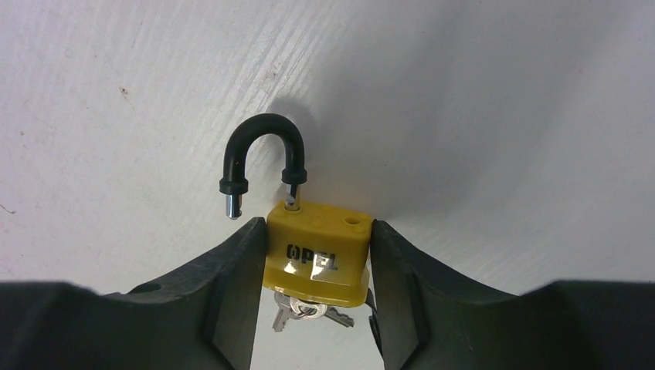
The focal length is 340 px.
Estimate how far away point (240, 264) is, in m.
0.096
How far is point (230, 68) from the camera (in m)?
0.134
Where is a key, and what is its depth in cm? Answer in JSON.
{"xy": [340, 317], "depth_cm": 18.5}
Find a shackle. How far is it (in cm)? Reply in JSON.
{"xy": [265, 123], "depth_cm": 12.1}
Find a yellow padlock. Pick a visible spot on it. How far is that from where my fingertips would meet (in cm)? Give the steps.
Where the fingertips would meet: at (318, 225), depth ≈ 14.9 cm
Yellow padlock: at (319, 234), depth ≈ 13.2 cm
Forward = object depth - fingertip depth = 13.2 - 14.9 = -1.7 cm
Right of the fingertips ≈ 0.1 cm
Down from the fingertips ≈ 0.2 cm
Total distance = √(forward² + right² + down²) = √((-1.7)² + 0.1² + 0.2²) = 1.7 cm
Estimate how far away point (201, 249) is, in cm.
17.9
